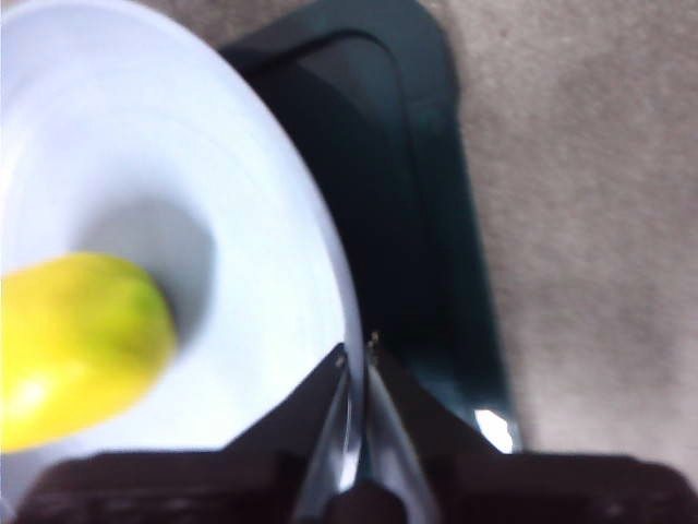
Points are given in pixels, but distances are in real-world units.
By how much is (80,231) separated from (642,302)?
0.178 m

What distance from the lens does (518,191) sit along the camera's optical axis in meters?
0.122

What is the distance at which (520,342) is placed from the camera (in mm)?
127

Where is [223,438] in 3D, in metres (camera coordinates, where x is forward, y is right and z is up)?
(0.165, -0.045, -0.060)

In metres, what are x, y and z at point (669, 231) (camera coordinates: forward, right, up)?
(0.110, 0.069, 0.006)

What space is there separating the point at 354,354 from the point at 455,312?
31mm

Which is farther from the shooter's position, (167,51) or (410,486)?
(167,51)

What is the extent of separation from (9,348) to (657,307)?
156 millimetres

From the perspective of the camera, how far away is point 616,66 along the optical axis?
11.0cm

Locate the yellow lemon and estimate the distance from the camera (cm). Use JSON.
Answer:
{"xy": [76, 340], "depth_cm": 12.6}

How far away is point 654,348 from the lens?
115mm

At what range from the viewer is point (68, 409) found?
128 millimetres

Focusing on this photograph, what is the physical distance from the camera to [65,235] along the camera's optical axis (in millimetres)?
179

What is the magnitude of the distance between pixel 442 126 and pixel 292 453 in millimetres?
84

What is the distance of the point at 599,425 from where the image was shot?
0.123m

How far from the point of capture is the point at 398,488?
92mm

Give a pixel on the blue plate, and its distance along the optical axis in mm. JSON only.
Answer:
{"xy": [219, 164], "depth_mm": 146}

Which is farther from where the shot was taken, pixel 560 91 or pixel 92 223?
pixel 92 223

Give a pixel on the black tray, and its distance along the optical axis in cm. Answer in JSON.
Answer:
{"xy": [404, 164], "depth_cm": 12.9}

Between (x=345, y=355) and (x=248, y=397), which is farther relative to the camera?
(x=248, y=397)
